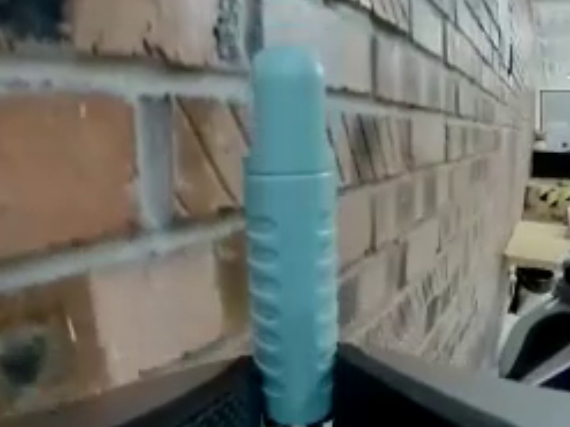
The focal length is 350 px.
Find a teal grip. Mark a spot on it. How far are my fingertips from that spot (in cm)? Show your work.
Where the fingertips would meet: pixel (319, 333), depth ≈ 11.0 cm
Teal grip: pixel (287, 169), depth ≈ 8.6 cm
Forward = object depth − fingertip depth = 8.6 − 11.0 = -2.4 cm
Right of the fingertips ≈ -1.0 cm
Down from the fingertips ≈ -5.4 cm
Distance = √(forward² + right² + down²) = √((-2.4)² + (-1.0)² + (-5.4)²) = 6.0 cm
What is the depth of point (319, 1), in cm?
19.1
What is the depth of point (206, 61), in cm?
13.5
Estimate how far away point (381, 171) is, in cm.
27.0
